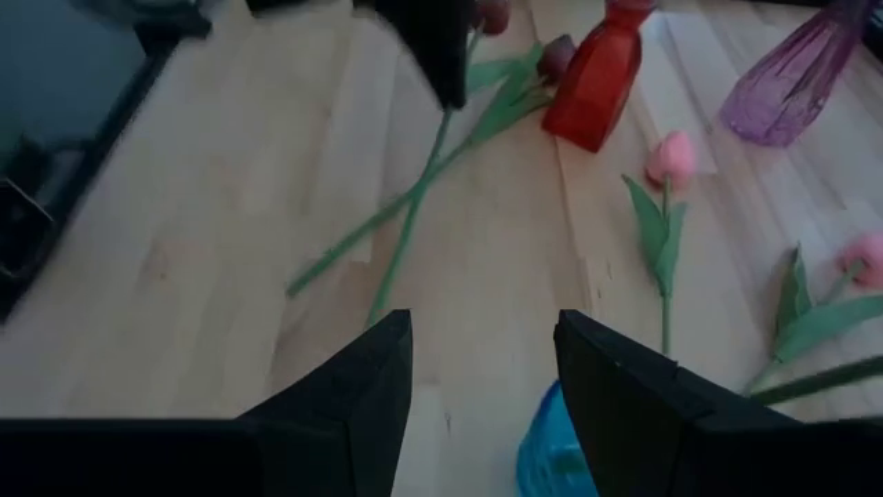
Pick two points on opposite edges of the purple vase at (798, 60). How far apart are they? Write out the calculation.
Physical size ~ 5.4 cm
Opposite edges: (782, 43), (829, 91)
Apparent size = sqrt((829 - 782)**2 + (91 - 43)**2) = 67 px
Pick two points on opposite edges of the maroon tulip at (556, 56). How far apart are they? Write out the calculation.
Physical size ~ 4.7 cm
Opposite edges: (543, 82), (567, 35)
Apparent size = sqrt((567 - 543)**2 + (82 - 35)**2) = 53 px
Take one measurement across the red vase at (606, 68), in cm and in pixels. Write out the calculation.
Physical size ~ 4.5 cm
Opposite edges: (577, 54), (632, 81)
Apparent size = sqrt((632 - 577)**2 + (81 - 54)**2) = 61 px
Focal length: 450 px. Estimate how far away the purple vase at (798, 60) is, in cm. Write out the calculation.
Depth = focal length * physical size / apparent size = 450 * 5.4 / 67 = 36.3 cm
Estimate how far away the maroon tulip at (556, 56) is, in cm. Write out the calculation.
Depth = focal length * physical size / apparent size = 450 * 4.7 / 53 = 39.9 cm
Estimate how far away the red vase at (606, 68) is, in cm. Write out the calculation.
Depth = focal length * physical size / apparent size = 450 * 4.5 / 61 = 33.2 cm
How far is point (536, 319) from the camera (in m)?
0.275
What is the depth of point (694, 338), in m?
0.276
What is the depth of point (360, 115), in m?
0.365
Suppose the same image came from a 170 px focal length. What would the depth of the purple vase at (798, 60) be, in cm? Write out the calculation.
Depth = focal length * physical size / apparent size = 170 * 5.4 / 67 = 13.7 cm
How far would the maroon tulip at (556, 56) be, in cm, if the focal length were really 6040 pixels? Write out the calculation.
Depth = focal length * physical size / apparent size = 6040 * 4.7 / 53 = 535.6 cm
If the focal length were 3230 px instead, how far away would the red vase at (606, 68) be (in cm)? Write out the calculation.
Depth = focal length * physical size / apparent size = 3230 * 4.5 / 61 = 238.3 cm
